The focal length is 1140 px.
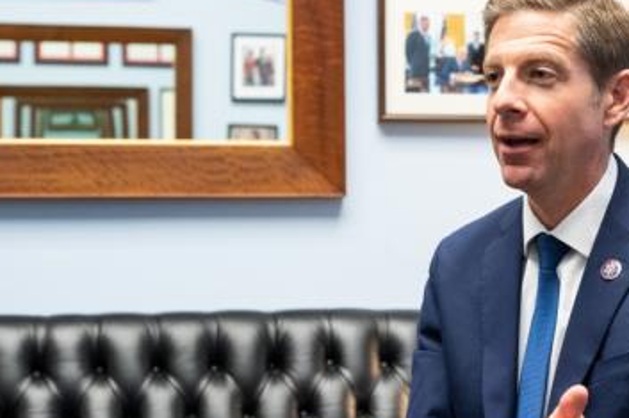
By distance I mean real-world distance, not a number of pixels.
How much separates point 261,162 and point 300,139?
0.14 meters

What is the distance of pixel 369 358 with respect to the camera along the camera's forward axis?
329cm

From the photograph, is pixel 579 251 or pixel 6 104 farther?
pixel 6 104

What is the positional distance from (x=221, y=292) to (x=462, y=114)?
967mm

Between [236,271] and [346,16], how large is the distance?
89 cm

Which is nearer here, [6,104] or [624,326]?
[624,326]

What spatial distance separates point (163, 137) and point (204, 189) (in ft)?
0.66

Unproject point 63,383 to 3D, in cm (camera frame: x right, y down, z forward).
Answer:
(-69, 48, 313)

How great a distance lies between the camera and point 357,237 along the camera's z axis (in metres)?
3.64

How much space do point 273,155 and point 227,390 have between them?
762 mm

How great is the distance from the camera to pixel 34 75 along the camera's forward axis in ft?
11.2

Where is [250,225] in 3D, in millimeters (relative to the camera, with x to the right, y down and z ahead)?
(-200, 50, 3571)

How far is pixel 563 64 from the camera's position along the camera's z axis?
195 cm

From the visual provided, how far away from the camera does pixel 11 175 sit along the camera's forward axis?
133 inches

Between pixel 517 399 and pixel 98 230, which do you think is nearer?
pixel 517 399

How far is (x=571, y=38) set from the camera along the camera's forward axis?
1951 mm

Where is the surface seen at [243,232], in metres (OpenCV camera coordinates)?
(-0.22, 0.07, 3.56)

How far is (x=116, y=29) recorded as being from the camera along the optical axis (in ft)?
11.4

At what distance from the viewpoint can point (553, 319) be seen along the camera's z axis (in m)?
1.95

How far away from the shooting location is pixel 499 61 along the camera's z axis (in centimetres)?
199

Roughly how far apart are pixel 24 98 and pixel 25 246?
443mm
